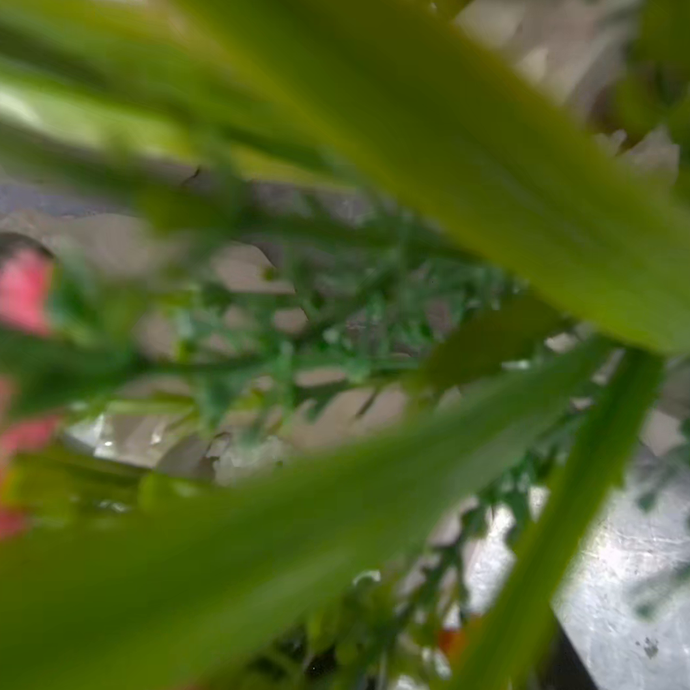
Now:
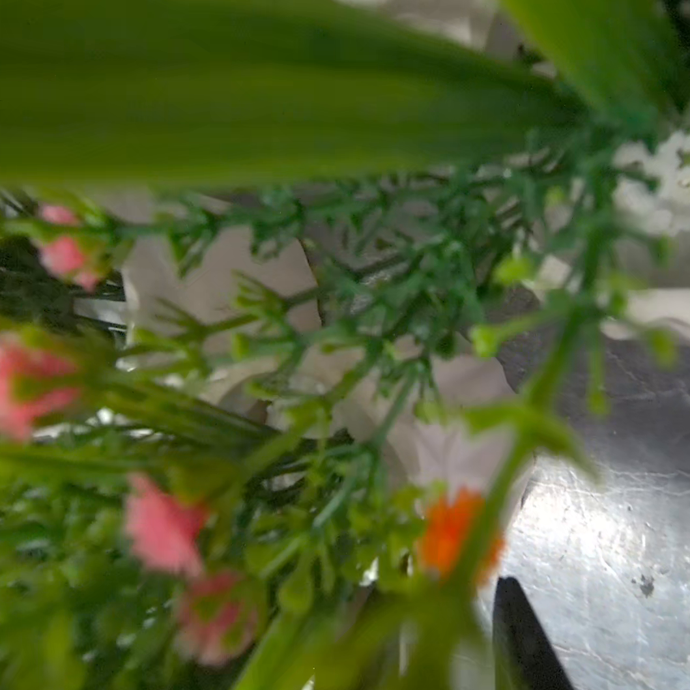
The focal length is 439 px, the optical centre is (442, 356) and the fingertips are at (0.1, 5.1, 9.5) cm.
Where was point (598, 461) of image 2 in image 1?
[606, 524]
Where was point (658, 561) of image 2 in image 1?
[663, 625]
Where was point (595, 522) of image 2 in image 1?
[601, 585]
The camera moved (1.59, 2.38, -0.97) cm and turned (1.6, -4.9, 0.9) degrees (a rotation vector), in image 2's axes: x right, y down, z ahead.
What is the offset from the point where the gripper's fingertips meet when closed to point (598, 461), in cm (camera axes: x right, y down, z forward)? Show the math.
In image 1: (606, 524)
Lens distortion: small
With the camera's turn undone = (606, 524) rotated by (-1.6, 4.9, -0.9) degrees = (655, 542)
Shift in y = 542 - 461 = 81 px
Pixels from centre = 542 - 356 = 186 px
Depth = (focal length × move down - pixels from centre × move ahead) / shift = (439 × 2.38 - 186 × (-0.97)) / 81 = (1044.82 - (-180.42)) / 81 = 1225.24 / 81 = 15.1 cm
Right of the camera ≈ 5.4 cm
Down from the camera ≈ 3.4 cm
From the fingertips = (right, down, depth) - fingertips = (5.4, 3.4, 15.1) - (0.1, 5.1, 9.5) = (5.3, -1.7, 5.6) cm
Would the fingertips close on that exact spot? no
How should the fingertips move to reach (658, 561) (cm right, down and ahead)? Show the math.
In image 1: (663, 625)
Lens distortion: small
With the camera's turn undone = (663, 625) rotated by (-1.6, 4.9, -0.9) degrees = (722, 652)
Shift in y = 652 - 561 = 91 px
Pixels from centre = 652 - 356 = 296 px
Depth = (focal length × move down - pixels from centre × move ahead) / shift = (439 × 2.38 - 296 × (-0.97)) / 91 = (1044.82 - (-287.12)) / 91 = 1331.94 / 91 = 14.6 cm
Right of the camera ≈ 7.2 cm
Down from the camera ≈ 6.4 cm
From the fingertips = (right, down, depth) - fingertips = (7.2, 6.4, 14.6) - (0.1, 5.1, 9.5) = (7.1, 1.3, 5.1) cm
Would the fingertips close on that exact spot? no
